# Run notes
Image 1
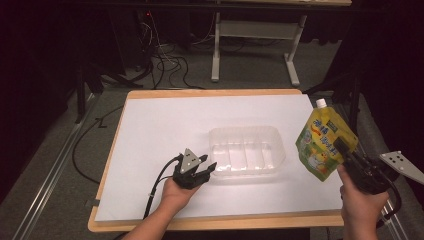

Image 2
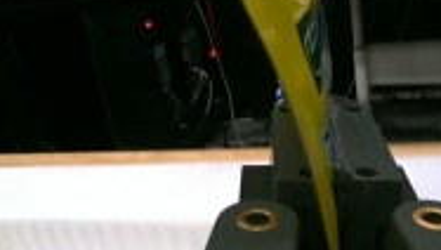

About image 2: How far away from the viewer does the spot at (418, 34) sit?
1.85 m.
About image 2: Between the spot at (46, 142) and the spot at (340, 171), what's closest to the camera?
The spot at (340, 171).
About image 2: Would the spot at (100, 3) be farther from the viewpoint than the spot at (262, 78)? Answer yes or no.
No.
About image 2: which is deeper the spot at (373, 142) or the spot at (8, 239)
The spot at (8, 239).
